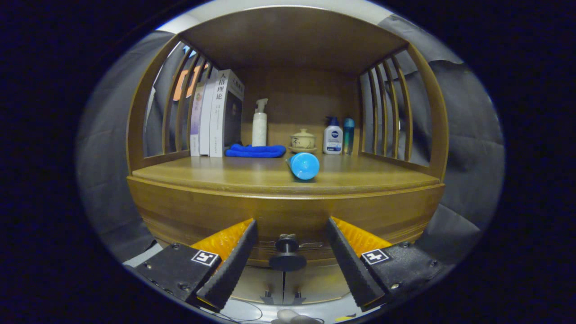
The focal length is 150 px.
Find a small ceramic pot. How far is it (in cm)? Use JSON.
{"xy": [303, 140], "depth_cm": 39.7}
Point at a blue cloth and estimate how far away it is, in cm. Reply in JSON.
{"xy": [275, 151], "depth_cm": 34.0}
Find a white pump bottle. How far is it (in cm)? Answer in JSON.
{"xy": [258, 124], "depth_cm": 41.1}
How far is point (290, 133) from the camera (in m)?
0.469
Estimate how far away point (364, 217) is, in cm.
13.6
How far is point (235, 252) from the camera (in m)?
0.077
